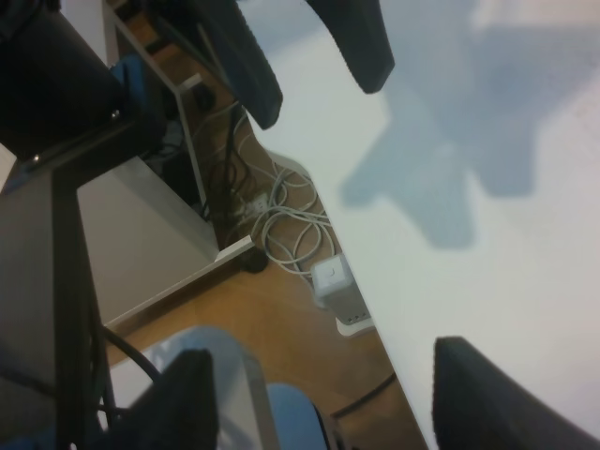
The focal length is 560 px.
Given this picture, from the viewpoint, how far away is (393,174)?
0.321m

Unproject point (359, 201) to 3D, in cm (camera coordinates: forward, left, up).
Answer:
(32.0, -3.5, 1.6)

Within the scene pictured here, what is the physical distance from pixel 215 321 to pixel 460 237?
0.803 m

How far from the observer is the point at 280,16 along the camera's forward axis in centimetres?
46.0

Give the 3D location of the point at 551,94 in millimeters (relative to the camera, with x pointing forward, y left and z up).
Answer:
(306, -136, 72)

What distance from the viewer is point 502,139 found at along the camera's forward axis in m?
0.304

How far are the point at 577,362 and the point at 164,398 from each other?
0.192 metres

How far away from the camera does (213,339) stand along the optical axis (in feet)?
1.538

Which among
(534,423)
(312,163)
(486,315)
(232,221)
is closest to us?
(534,423)

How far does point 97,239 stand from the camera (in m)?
0.904

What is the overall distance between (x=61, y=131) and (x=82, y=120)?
0.052ft

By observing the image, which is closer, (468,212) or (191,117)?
(468,212)

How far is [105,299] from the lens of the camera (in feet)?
3.302

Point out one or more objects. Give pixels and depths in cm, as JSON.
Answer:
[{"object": "power strip", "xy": [337, 280], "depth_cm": 82.6}]

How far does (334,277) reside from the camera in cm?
83.3

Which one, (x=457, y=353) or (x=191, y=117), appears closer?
(x=457, y=353)

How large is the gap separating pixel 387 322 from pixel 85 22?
40.58 inches

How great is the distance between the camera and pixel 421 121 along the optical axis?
334 millimetres
